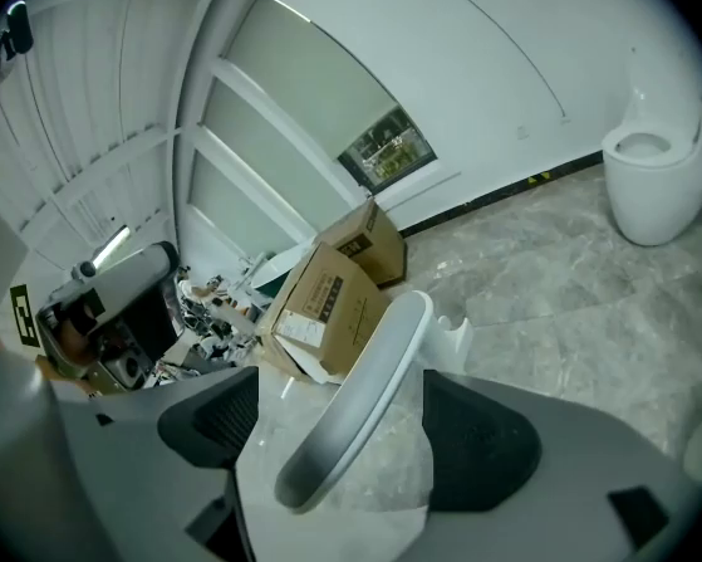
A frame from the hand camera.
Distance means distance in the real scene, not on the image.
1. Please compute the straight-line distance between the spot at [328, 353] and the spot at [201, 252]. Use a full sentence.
The segment joining the spot at [328, 353] and the spot at [201, 252] has a length of 4.28 meters.
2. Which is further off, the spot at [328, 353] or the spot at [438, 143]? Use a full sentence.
In this photo, of the spot at [328, 353] and the spot at [438, 143], the more distant one is the spot at [438, 143].
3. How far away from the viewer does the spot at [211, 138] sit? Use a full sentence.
Looking through the camera, the spot at [211, 138] is about 1.54 meters away.
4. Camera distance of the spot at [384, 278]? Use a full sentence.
From the lens, the spot at [384, 278] is about 1.32 meters away.
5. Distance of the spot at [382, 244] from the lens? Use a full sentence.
The distance between the lens and the spot at [382, 244] is 1.22 meters.
